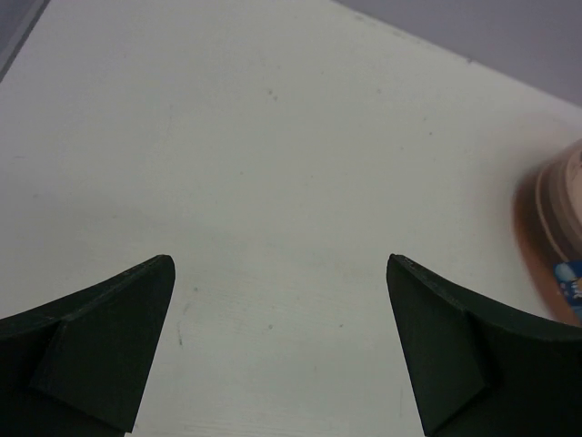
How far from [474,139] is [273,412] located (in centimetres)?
51.9

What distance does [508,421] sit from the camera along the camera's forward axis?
71mm

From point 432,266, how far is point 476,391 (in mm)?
432

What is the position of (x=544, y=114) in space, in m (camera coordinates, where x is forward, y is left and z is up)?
(0.675, -0.483, 0.209)

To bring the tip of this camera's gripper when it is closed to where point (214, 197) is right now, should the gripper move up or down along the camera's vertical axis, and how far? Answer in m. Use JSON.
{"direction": "up", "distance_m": 0.047}

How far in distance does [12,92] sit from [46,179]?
114mm

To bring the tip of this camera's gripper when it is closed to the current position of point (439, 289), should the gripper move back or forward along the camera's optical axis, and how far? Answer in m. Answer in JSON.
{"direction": "back", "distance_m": 0.048}

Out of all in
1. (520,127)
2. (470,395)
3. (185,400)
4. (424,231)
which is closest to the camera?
(470,395)

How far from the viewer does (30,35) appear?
41.9 cm

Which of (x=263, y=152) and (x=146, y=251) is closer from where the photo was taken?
(x=146, y=251)

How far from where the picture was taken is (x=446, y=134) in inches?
22.61

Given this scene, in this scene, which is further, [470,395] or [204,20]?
[204,20]

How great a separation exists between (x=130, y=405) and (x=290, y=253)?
32.0 cm

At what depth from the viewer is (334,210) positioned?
46.6 cm

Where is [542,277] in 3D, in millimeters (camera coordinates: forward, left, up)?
(513, -364, -79)

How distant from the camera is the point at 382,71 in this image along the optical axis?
578 millimetres

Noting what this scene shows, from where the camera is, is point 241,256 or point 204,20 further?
point 204,20

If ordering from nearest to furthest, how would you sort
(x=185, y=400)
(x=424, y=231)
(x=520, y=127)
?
(x=185, y=400) → (x=424, y=231) → (x=520, y=127)

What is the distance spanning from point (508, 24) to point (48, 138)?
2.348 feet

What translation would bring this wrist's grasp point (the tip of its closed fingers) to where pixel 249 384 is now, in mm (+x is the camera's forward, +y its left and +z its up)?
(214, 39, -150)

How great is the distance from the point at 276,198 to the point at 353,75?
258mm

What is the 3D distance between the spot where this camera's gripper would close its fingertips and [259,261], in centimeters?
26.5

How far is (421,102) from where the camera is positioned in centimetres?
58.2

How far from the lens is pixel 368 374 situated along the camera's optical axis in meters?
0.408

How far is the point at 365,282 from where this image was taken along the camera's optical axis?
44.4 centimetres

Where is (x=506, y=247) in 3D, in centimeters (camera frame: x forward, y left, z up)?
(53.5, -32.3, -3.6)

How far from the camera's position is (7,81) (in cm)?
39.4
